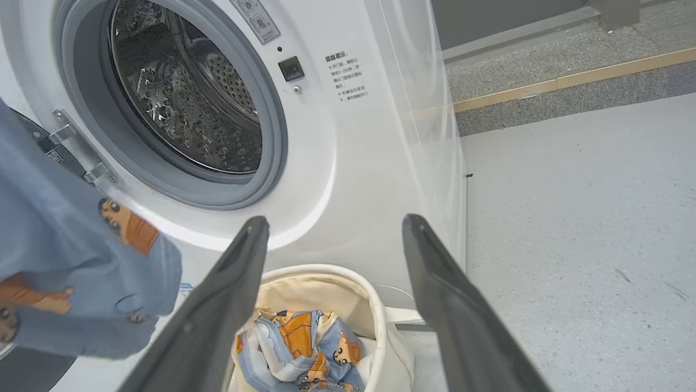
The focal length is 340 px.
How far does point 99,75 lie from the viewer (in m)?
0.457

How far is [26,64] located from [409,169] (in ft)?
1.781

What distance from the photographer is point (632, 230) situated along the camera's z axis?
0.611 m

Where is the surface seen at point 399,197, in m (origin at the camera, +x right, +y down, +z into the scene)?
(0.059, 0.002, 0.400)

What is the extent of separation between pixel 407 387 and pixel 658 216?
549mm

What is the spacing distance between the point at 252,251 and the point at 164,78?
2.289 feet

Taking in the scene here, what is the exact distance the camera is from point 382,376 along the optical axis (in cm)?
35.1

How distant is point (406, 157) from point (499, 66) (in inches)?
32.91

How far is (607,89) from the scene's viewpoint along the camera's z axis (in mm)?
847

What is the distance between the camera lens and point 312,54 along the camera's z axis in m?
0.310

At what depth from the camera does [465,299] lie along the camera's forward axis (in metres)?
0.078

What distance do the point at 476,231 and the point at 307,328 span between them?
16.30 inches

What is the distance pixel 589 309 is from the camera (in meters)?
0.535

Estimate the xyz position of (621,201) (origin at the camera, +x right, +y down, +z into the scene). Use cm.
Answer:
(53.2, 1.0, 66.3)

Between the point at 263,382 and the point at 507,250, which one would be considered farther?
the point at 507,250

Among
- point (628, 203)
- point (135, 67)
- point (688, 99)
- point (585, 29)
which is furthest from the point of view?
point (585, 29)

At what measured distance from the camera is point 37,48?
16.11 inches

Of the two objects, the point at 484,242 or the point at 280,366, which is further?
the point at 484,242

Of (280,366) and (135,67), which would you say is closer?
(280,366)

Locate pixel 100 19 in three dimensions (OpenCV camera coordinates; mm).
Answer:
(-327, -232, 408)

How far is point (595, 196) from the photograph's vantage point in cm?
69.0

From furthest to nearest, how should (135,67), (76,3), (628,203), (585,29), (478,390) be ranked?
1. (585,29)
2. (628,203)
3. (135,67)
4. (76,3)
5. (478,390)

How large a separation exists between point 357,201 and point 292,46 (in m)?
0.196
